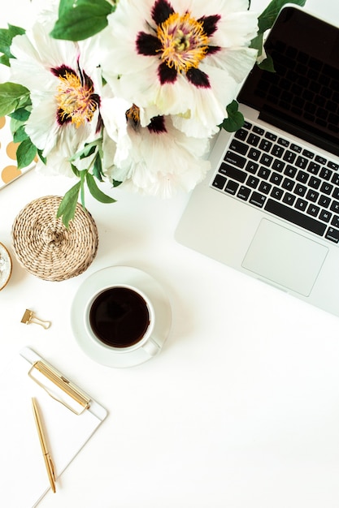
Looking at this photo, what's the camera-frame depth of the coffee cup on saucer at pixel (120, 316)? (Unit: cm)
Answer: 102.5 centimetres
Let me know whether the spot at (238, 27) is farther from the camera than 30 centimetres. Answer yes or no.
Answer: yes
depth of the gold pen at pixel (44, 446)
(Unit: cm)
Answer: 103.0 centimetres
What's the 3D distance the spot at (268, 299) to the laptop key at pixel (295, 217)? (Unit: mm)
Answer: 127 millimetres
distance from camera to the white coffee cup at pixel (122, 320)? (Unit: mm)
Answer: 1026 millimetres
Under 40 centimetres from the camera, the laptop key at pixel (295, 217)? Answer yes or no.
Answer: no
